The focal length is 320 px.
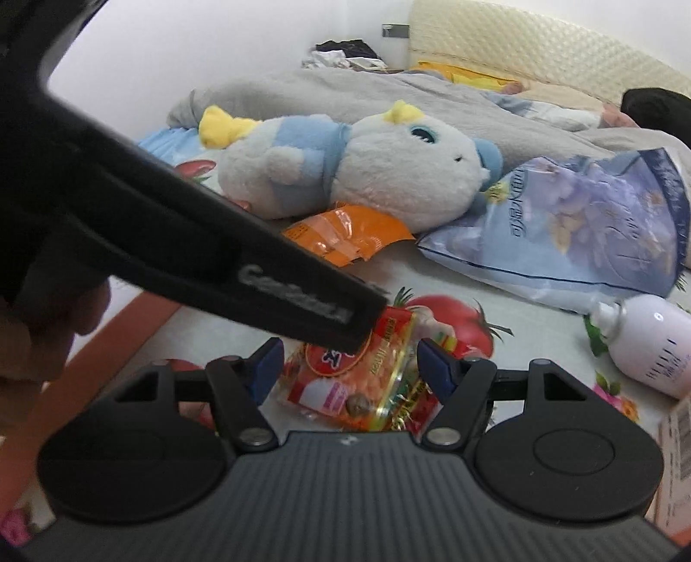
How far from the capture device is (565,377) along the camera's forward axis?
71mm

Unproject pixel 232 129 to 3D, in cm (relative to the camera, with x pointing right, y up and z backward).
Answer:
(-10.3, 11.9, -24.9)

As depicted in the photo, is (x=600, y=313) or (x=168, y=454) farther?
(x=600, y=313)

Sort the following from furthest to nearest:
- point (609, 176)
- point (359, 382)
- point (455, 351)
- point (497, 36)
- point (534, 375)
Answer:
point (497, 36), point (609, 176), point (455, 351), point (359, 382), point (534, 375)

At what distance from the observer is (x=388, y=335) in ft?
0.569

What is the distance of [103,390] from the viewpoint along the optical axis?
0.137 m

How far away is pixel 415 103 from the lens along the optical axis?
1.442 ft

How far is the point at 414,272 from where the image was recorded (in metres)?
0.237

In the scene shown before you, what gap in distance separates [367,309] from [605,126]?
0.830 meters

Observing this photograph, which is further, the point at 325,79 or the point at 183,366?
the point at 325,79

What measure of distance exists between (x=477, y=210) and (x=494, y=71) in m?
1.564

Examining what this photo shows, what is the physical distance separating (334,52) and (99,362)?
1.705 meters

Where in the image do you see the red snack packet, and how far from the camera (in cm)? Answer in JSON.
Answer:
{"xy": [359, 385], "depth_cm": 15.2}

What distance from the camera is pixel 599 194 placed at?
0.198m

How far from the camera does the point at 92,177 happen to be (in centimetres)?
3.7

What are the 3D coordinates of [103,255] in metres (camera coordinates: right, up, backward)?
(-0.041, 0.002, -0.042)

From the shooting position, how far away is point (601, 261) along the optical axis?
203 millimetres

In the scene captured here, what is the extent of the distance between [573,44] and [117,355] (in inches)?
74.82
